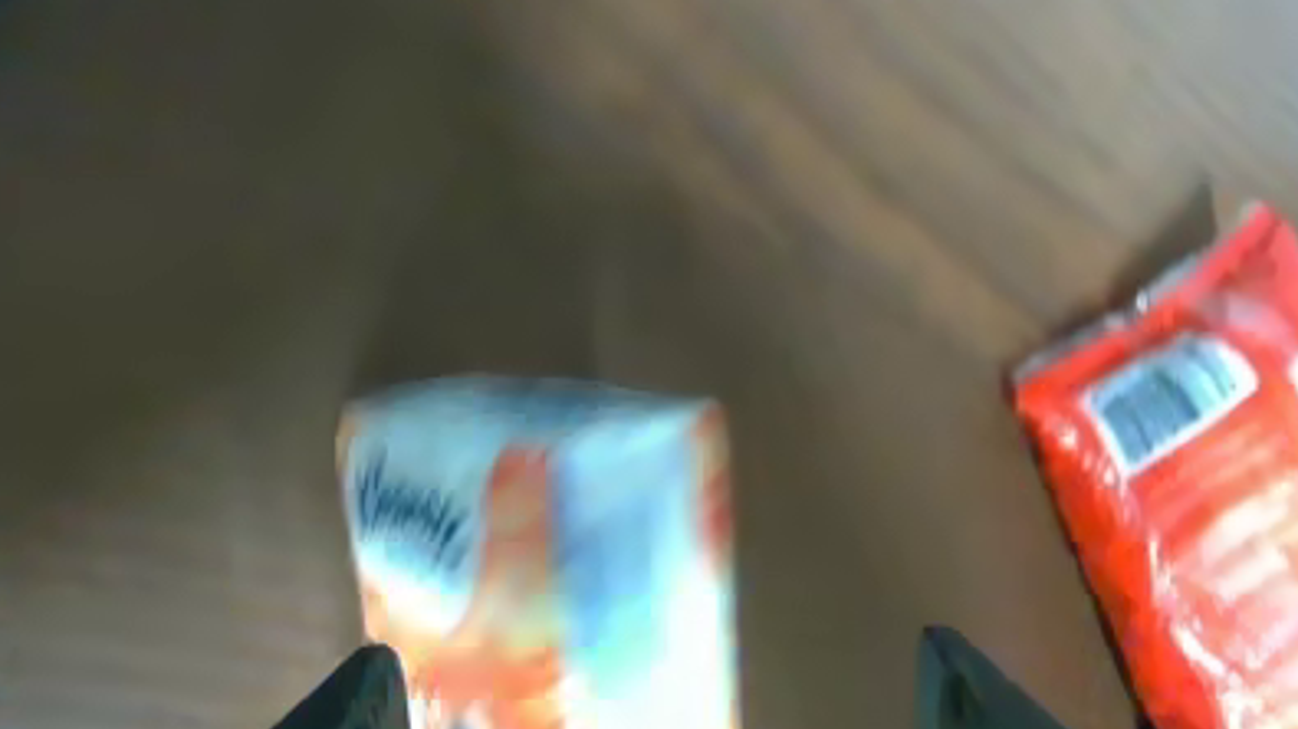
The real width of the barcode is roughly 2.1 centimetres.
